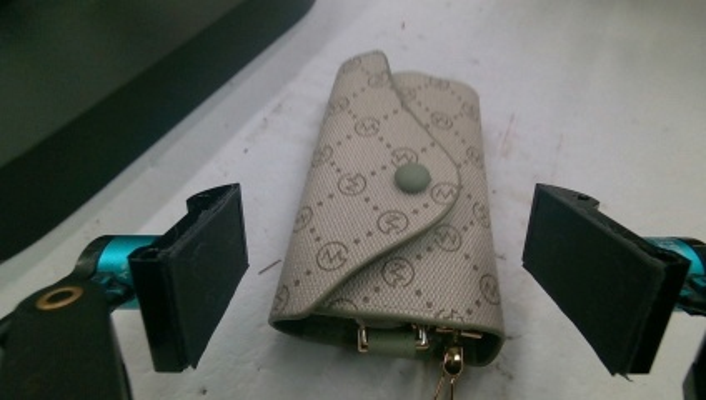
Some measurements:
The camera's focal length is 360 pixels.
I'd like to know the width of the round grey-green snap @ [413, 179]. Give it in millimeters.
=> 10 mm
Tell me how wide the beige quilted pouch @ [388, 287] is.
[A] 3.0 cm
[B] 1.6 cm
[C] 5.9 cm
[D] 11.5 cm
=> C
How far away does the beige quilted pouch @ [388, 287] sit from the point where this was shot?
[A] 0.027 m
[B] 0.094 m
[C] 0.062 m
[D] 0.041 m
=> B
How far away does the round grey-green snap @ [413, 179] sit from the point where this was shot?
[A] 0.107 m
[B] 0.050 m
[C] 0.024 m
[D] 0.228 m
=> A
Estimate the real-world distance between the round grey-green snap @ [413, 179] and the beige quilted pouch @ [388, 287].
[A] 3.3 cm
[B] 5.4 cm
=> A
